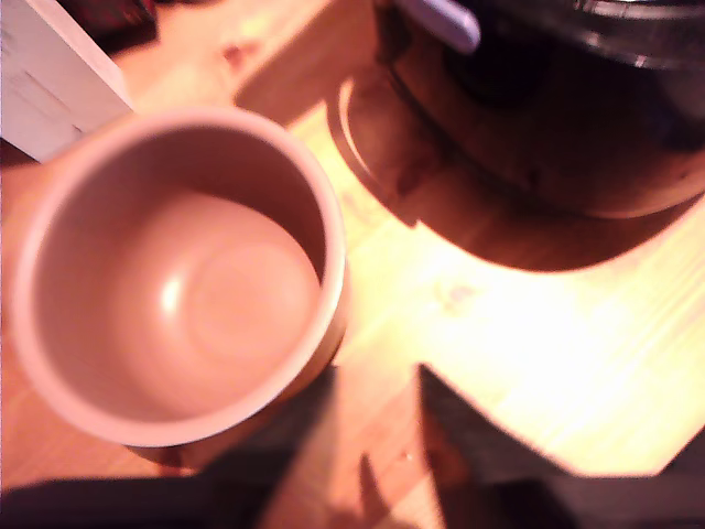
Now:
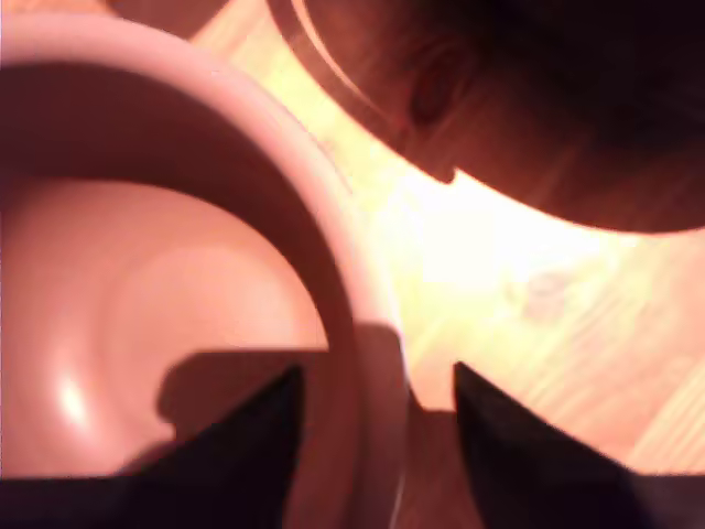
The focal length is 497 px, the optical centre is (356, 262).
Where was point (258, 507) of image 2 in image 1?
on the gripper
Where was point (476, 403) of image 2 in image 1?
on the gripper
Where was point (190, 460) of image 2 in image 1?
on the gripper
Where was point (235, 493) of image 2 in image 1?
on the gripper
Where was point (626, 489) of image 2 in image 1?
on the gripper
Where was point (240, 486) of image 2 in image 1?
on the gripper
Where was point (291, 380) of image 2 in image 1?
on the gripper
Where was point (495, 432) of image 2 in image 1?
on the gripper
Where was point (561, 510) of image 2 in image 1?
on the gripper
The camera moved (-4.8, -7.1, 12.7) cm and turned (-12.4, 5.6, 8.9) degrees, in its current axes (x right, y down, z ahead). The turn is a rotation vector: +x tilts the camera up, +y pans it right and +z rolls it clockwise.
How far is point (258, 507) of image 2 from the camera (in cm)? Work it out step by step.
Match in image 1: it moves with the camera, so can't triangulate
Estimated depth ≈ 9.7 cm
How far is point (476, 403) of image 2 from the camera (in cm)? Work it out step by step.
Match in image 1: it moves with the camera, so can't triangulate
Estimated depth ≈ 10.8 cm
